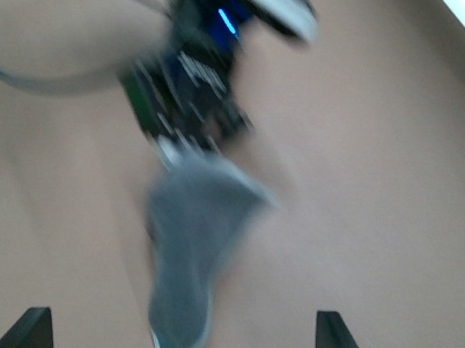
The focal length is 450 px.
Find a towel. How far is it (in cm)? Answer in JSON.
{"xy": [190, 251], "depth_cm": 51.9}
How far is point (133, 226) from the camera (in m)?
0.588
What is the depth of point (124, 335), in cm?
53.8
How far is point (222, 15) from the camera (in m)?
0.383
